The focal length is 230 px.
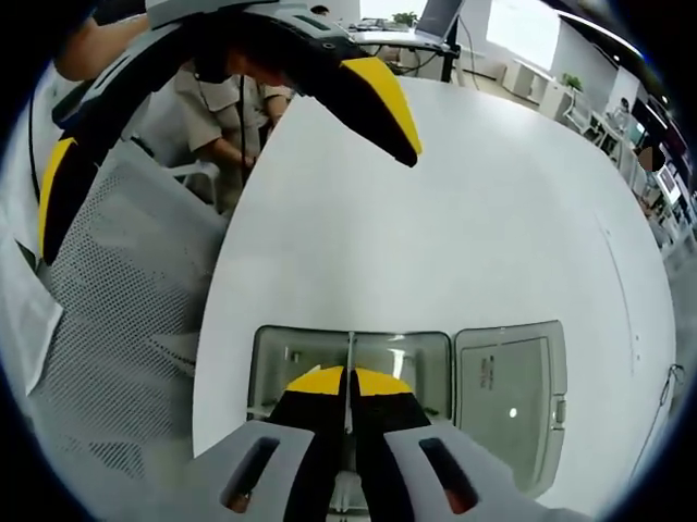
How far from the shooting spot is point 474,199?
0.739 feet

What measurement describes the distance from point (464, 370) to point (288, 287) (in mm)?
147

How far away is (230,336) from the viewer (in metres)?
0.167

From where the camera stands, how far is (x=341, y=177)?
0.801ft

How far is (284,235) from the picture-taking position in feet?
0.691

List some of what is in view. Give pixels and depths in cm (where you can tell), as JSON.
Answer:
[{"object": "thin clear divider", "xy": [351, 349]}, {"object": "box", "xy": [271, 349], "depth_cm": 12.8}]

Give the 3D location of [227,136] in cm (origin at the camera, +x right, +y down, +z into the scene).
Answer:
(-39.0, -41.5, 57.5)

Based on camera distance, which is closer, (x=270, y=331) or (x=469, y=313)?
(x=270, y=331)

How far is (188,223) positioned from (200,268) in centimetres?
4.6

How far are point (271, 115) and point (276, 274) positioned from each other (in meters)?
0.702

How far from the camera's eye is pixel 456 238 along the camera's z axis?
0.662 feet

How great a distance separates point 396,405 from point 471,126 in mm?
426

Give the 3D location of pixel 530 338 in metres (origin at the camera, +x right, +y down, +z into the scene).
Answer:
(0.136, 0.055, 0.128)

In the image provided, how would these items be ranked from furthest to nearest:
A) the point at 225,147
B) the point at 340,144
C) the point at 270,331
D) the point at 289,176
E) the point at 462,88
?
the point at 225,147 > the point at 462,88 > the point at 340,144 > the point at 289,176 > the point at 270,331

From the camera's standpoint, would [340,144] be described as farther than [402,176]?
Yes

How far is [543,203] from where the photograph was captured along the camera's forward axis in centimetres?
22.6

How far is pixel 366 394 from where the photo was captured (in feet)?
0.263

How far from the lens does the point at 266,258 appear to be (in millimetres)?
200
